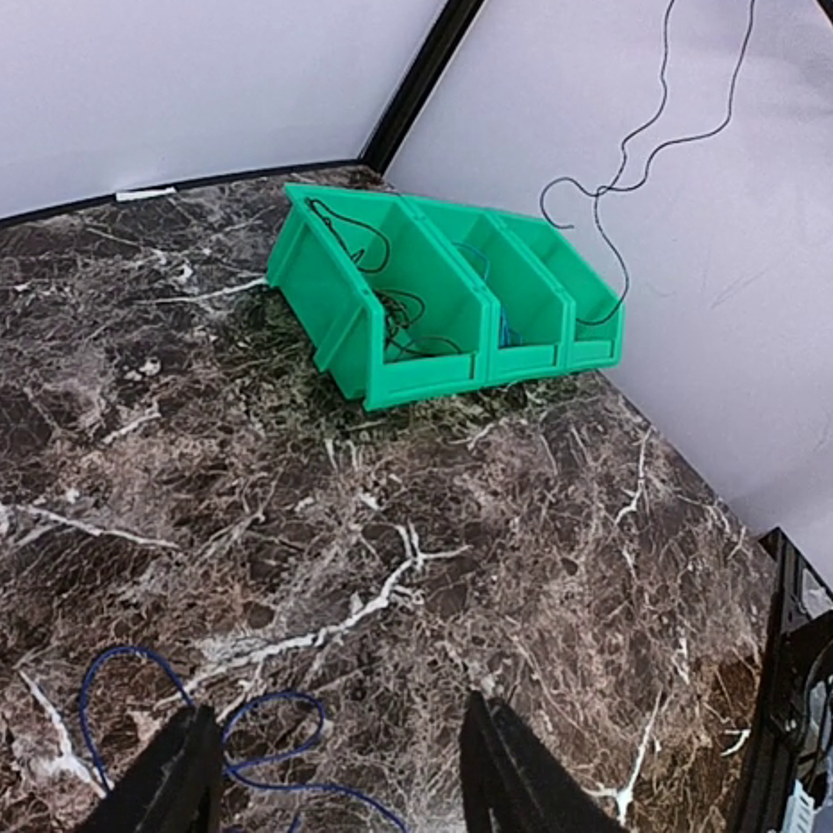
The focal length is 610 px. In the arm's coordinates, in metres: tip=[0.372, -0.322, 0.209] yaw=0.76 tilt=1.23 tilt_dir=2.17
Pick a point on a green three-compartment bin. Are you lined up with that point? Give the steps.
Green three-compartment bin: pixel (424, 297)
Going straight down, the gripper lands at: (158, 817)
Gap right in the picture ≈ 0.144 m
Gap up in the picture ≈ 0.382 m
Picture right, in the arm's axes = (cos(yaw), sin(yaw)) = (cos(0.76), sin(0.76)) = (0.725, 0.689)
Picture up, in the arm's axes = (-sin(yaw), cos(yaw)) = (-0.689, 0.725)
Move = gap right × picture right + gap up × picture up = 0.144 × (0.725, 0.689) + 0.382 × (-0.689, 0.725) = (-0.159, 0.376) m
Target = tip + move = (0.372, -0.322) + (-0.159, 0.376) = (0.213, 0.054) m
Length of the move = √((-0.159)² + 0.376²) = 0.408 m
Lined up (within 0.02 m)? 0.408 ≥ 0.02, so no
